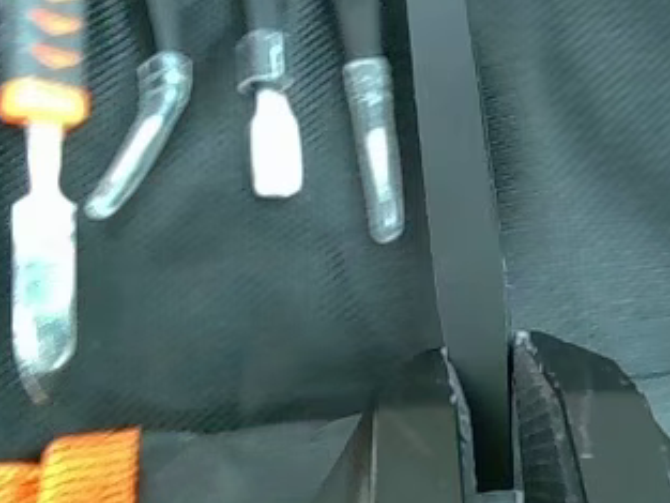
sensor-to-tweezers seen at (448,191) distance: 10.6 centimetres.
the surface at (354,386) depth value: 11.8 centimetres.
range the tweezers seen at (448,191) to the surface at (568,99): 3.6 centimetres.
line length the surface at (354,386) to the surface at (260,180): 3.2 centimetres.
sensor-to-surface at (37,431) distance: 11.4 centimetres.
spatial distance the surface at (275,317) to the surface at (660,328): 5.7 centimetres.
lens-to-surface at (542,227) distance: 12.4 centimetres.
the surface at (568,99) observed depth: 12.9 centimetres.
